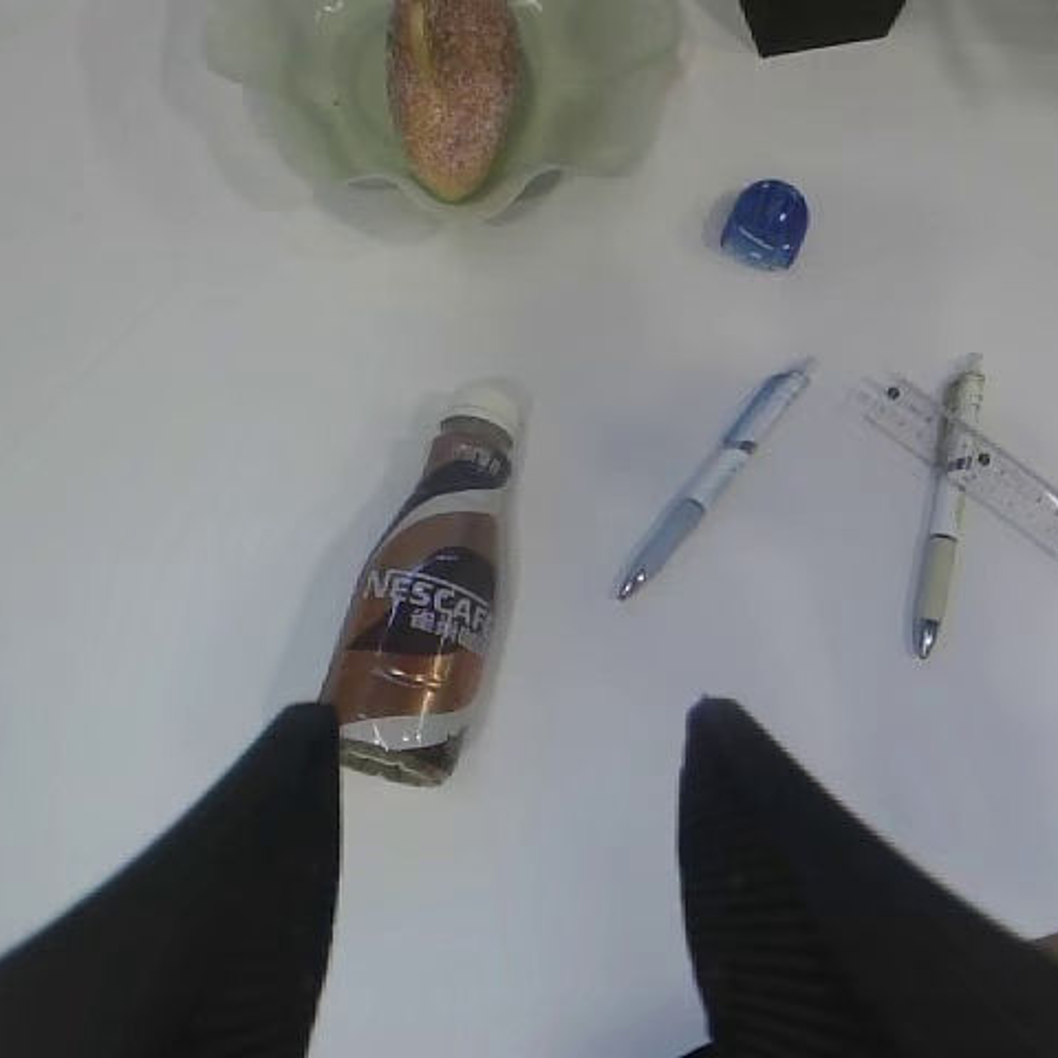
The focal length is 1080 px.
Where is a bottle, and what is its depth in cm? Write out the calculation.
Pixel: (417, 629)
Endpoints: (370, 560), (494, 599)
Span in pixels = sqrt((494 - 370)**2 + (599 - 560)**2) = 130 px
Physical span ~ 5.1 cm
Distance = focal length * physical span / span in pixels = 1080 * 5.1 / 130 = 42.4 cm
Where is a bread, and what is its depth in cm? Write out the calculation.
Pixel: (452, 49)
Endpoints: (391, 101), (512, 101)
Span in pixels = 512 - 391 = 121 px
Physical span ~ 5.5 cm
Distance = focal length * physical span / span in pixels = 1080 * 5.5 / 121 = 49.1 cm
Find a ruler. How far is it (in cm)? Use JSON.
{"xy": [898, 406], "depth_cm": 50.3}
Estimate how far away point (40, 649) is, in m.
0.451
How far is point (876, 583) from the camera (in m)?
0.478
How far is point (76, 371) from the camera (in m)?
0.491
